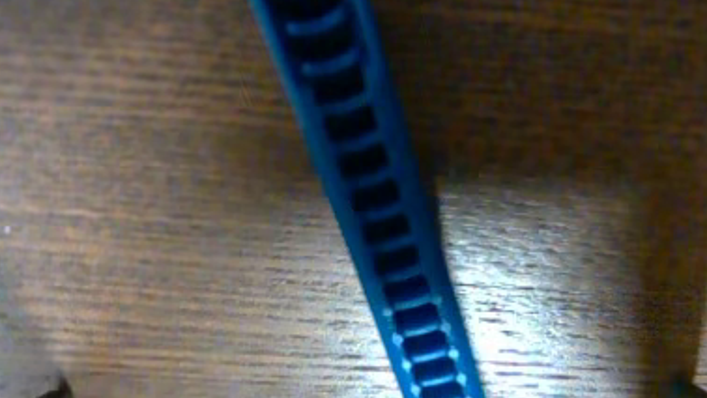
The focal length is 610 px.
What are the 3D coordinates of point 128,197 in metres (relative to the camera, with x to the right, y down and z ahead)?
(-0.030, 0.000, 0.080)

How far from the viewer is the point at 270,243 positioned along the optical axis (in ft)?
0.273

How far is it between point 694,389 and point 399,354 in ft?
0.147

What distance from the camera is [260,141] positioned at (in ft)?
0.250

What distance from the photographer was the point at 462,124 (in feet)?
0.245

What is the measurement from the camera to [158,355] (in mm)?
92

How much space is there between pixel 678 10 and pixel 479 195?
0.031 m

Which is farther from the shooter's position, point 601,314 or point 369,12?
point 601,314

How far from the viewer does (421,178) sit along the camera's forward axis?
78 millimetres

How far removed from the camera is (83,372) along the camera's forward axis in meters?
0.093

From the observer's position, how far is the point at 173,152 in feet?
0.254

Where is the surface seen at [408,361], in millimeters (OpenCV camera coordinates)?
(8, 23, 87)

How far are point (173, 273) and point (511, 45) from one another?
54 millimetres

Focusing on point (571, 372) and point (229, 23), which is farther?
point (571, 372)

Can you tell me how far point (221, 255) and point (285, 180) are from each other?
15mm

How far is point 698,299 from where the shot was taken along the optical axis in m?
0.087

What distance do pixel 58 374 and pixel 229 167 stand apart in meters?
0.046

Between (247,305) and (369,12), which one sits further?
(247,305)

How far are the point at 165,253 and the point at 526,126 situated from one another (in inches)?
2.00

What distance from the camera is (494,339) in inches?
3.54

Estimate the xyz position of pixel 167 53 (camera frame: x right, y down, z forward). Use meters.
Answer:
(-0.022, -0.017, 0.072)
